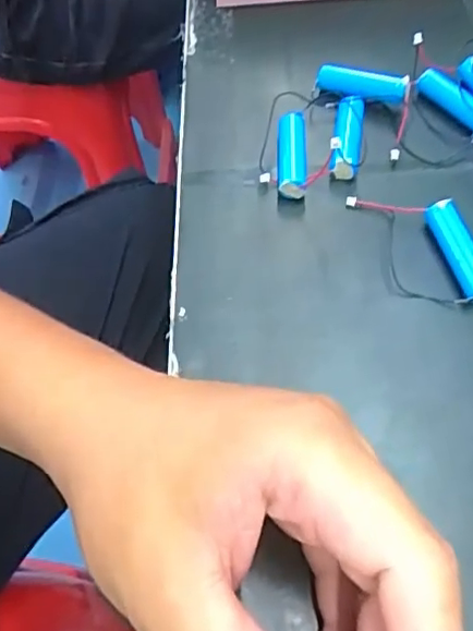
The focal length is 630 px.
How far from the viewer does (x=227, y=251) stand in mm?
300

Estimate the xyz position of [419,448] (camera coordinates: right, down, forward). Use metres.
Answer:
(0.074, 0.053, 0.262)

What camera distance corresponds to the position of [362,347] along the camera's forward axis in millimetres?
285

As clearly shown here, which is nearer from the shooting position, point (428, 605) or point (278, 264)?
point (428, 605)

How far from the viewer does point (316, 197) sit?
1.067ft

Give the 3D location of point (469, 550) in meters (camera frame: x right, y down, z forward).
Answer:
(0.085, 0.085, 0.240)

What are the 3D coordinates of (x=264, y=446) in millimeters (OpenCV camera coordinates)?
(7, 35, 173)

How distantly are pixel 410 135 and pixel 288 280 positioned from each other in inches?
4.37

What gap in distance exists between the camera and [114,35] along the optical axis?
2.528 ft

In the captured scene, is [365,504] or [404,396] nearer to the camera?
[365,504]

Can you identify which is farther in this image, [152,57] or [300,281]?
[152,57]

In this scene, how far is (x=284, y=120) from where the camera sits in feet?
1.07

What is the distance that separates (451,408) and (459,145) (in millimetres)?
148

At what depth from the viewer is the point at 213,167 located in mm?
328

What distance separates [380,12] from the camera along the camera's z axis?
1.303 feet

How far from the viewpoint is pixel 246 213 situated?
0.32 metres

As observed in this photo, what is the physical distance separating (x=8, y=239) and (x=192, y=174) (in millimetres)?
247

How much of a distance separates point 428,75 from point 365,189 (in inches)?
3.22

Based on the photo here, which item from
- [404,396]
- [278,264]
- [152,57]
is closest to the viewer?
[404,396]

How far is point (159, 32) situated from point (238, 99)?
0.50 m

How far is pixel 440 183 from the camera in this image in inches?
12.75

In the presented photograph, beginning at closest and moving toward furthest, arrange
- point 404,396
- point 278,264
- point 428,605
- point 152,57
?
1. point 428,605
2. point 404,396
3. point 278,264
4. point 152,57

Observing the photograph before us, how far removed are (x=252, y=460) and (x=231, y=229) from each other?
15.8 centimetres
